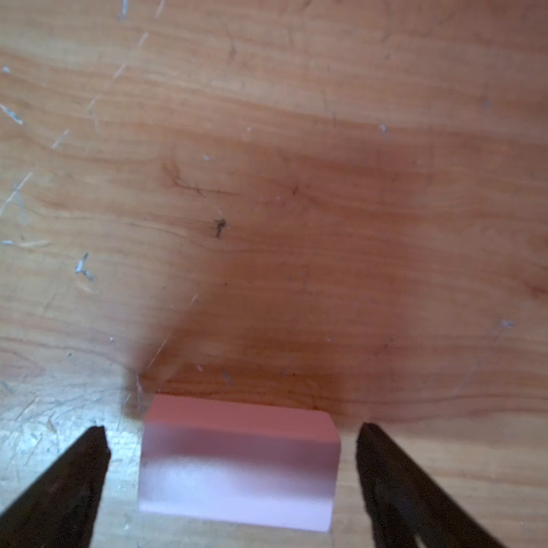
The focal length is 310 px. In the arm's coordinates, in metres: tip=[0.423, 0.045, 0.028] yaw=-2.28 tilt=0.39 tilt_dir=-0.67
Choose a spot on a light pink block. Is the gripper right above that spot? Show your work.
Light pink block: at (237, 469)
Where the gripper would land: (236, 444)
Offset right in the picture ≈ 0.001 m
Offset up in the picture ≈ -0.001 m
Picture right, in the arm's axes = (cos(yaw), sin(yaw)) = (cos(-2.28), sin(-2.28)) = (-0.651, -0.759)
Picture up, in the arm's axes = (-sin(yaw), cos(yaw)) = (0.759, -0.651)
Move = offset right × picture right + offset up × picture up = 0.001 × (-0.651, -0.759) + (-0.001) × (0.759, -0.651) = (-0.001, 0.000) m
New position = tip + move = (0.423, 0.045) + (-0.001, 0.000) = (0.422, 0.045) m
Distance to move = √((-0.001)² + 0.000²) = 0.001 m
Lined up (within 0.02 m)? 0.001 < 0.02, so yes
